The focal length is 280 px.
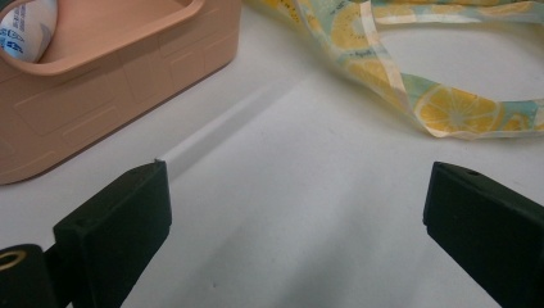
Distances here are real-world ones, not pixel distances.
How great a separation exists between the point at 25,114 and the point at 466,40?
0.319m

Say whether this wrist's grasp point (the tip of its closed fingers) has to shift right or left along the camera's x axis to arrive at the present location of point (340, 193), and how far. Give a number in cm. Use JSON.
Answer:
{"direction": "right", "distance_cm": 2.7}

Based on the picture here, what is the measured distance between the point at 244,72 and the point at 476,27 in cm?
23.4

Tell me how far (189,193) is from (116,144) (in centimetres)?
5.2

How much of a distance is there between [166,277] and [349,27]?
19.0cm

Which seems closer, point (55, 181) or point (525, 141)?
point (55, 181)

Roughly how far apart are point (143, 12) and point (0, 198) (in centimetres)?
16.6

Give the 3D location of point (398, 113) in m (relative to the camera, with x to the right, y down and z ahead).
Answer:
(0.085, -0.028, 0.188)

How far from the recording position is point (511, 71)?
0.750 ft

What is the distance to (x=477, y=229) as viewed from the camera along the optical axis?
0.234 feet

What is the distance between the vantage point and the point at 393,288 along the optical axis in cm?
12.5

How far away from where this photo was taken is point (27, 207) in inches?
5.10

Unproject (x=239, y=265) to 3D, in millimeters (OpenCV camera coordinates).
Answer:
(-15, 50, 125)

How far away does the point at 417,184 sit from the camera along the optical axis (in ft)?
0.518

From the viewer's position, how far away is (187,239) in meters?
0.129

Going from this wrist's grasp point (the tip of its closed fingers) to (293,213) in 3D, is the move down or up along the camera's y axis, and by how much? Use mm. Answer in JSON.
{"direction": "down", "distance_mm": 23}

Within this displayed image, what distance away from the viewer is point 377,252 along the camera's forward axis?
0.440ft

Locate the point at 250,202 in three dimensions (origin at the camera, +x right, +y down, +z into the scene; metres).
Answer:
(-0.011, 0.024, 0.142)

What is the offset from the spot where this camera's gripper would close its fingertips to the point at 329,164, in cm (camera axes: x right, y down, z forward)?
(2.3, -0.1, 4.6)

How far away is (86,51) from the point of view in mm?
116

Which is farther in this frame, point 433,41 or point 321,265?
point 433,41

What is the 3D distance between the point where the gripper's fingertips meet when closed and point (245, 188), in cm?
4.2

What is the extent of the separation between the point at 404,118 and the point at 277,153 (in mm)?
92

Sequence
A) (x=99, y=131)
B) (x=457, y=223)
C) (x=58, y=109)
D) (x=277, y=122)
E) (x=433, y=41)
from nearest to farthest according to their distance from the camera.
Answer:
(x=457, y=223) < (x=58, y=109) < (x=99, y=131) < (x=277, y=122) < (x=433, y=41)

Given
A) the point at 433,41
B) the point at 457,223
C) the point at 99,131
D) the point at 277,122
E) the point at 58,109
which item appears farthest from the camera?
the point at 433,41

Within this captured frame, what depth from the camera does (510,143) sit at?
18.3 cm

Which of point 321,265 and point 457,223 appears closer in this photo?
point 457,223
